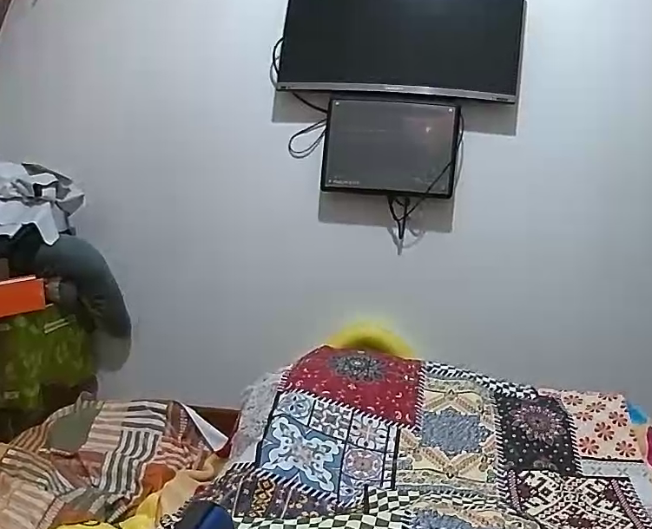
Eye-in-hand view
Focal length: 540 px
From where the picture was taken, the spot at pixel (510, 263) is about 1601mm away.
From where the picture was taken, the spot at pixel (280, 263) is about 1731mm away.
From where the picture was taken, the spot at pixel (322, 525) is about 512mm away.
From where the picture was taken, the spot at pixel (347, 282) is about 1700mm away.
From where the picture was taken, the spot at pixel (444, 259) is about 1637mm away.
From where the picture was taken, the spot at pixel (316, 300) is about 1724mm away.
